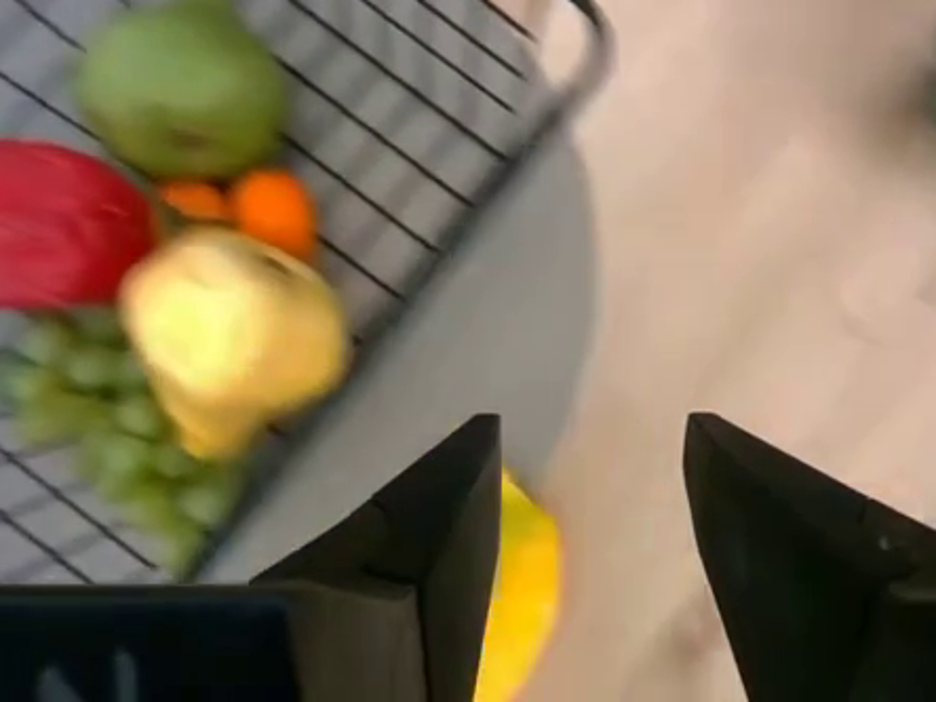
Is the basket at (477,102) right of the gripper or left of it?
For the basket at (477,102), it's left.
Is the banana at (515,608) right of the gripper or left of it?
For the banana at (515,608), it's left.
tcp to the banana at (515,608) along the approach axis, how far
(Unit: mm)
143 millimeters ahead.
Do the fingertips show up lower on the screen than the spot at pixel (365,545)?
No.
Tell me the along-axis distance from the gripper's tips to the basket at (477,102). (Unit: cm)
26 centimeters.
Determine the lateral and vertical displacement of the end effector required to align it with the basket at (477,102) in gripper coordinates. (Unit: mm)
It's 35 millimeters to the left and 46 millimeters up.
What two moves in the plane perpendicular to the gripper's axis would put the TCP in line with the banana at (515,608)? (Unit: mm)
To line the gripper up with the banana at (515,608) in its own frame, it should move 15 millimeters to the left and 162 millimeters down.
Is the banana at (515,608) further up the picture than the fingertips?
No.
